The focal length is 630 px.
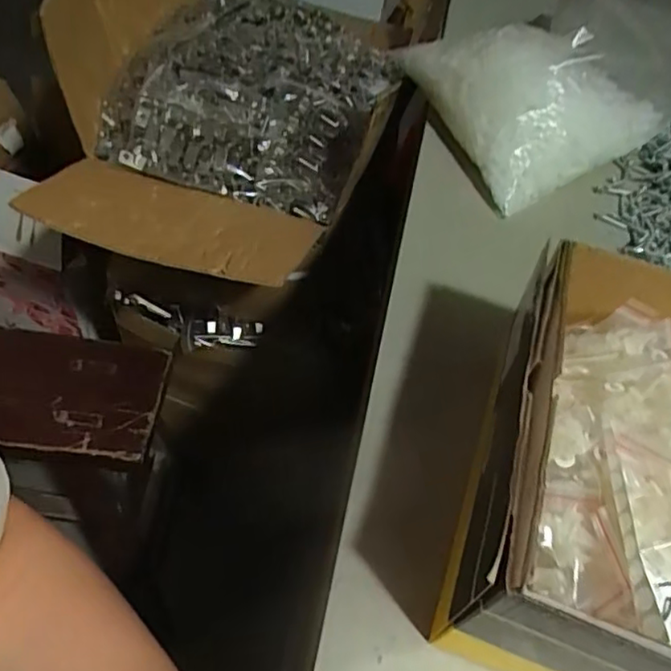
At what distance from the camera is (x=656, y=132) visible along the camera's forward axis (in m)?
0.575

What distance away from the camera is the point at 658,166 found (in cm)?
58.6

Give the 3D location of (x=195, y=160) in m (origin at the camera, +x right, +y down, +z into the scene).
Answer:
(-0.156, -0.194, 0.722)

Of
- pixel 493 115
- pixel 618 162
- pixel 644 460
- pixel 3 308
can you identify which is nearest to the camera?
pixel 644 460

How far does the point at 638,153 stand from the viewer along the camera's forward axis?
601mm

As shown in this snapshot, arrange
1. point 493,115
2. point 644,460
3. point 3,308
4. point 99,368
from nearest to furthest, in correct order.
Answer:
point 644,460
point 493,115
point 99,368
point 3,308

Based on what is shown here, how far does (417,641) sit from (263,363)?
603 mm

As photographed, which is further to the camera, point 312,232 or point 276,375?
point 276,375

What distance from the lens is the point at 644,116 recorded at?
0.561 meters

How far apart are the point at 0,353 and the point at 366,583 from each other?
566 millimetres

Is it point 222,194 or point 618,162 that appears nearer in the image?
point 618,162

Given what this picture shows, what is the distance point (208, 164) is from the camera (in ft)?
2.345

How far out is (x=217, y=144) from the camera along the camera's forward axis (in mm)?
710

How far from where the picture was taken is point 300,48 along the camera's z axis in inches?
31.22

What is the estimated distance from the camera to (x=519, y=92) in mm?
530

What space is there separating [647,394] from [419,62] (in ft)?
1.275

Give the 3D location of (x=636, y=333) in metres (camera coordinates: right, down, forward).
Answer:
(0.168, 0.000, 0.348)

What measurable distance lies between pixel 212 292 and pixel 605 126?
49.0cm

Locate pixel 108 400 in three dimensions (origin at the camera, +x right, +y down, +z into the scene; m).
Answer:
(-0.256, 0.075, 0.711)

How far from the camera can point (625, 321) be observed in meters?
0.348

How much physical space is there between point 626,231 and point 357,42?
489 millimetres

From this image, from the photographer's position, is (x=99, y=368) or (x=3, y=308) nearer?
(x=99, y=368)

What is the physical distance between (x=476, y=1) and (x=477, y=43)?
21.4 centimetres
